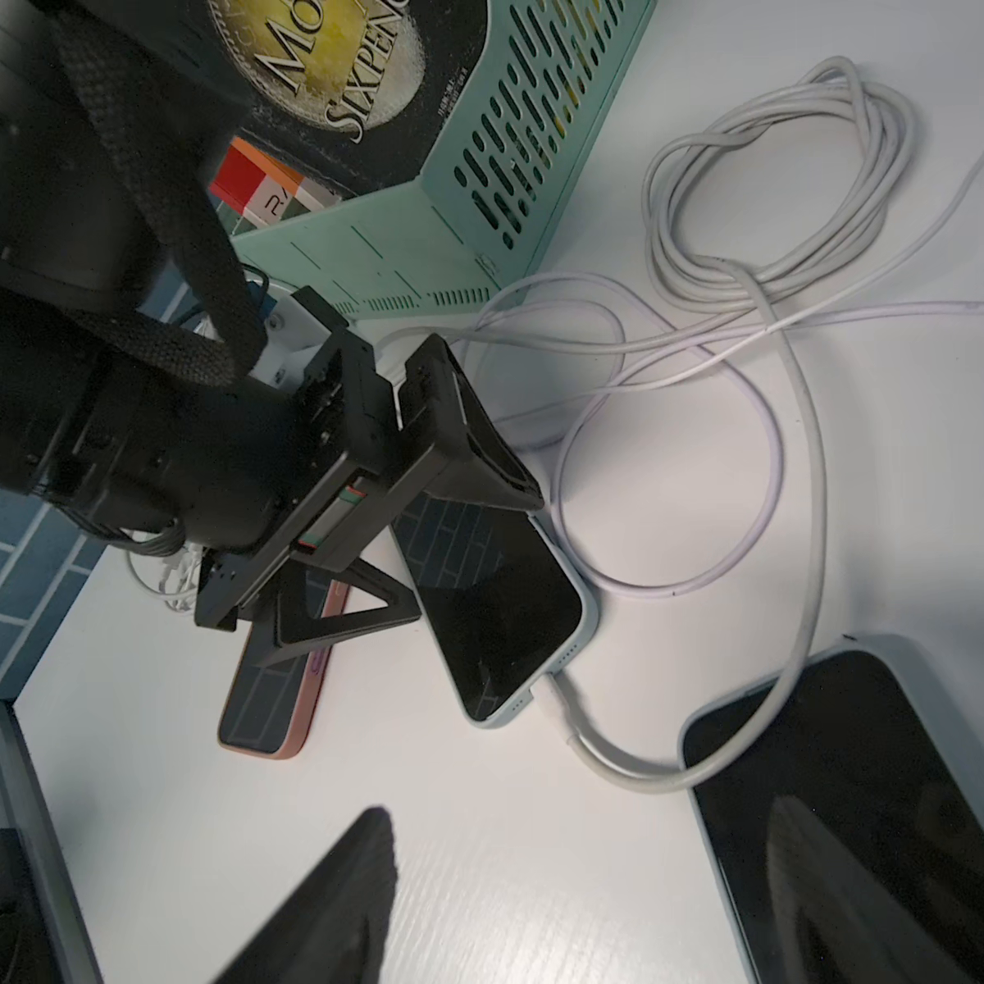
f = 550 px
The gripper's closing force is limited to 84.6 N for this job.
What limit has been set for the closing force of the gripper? The closing force is limited to 84.6 N.
Estimate how much forward motion is left before the fingertips draw level with the point at pixel column 552, row 693. Answer in a sentence. The approach-axis offset between the TCP and the point at pixel column 552, row 693 is 4.2 inches.
From the wrist camera view, how far is the phone at pixel column 497, row 613 from the fingertips? Answer in a sentence. Distance from the claw tips to the phone at pixel column 497, row 613 is estimated at 6.3 inches.
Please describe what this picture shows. A black robotic gripper reaches over a white table holding phones, another dark-screened device, loose pale cables and a green slotted basket containing books.
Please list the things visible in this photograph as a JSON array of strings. ["black robotic arm with gripper", "phone with pale blue edge", "phone with pink edge", "dark-screened device with pale blue edge", "coiled white cable", "pale lilac cable", "green slotted basket", "books", "white table"]
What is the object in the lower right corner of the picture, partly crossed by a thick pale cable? It is a device with a dark screen and a pale blue edge, resembling a tablet or a large phone.
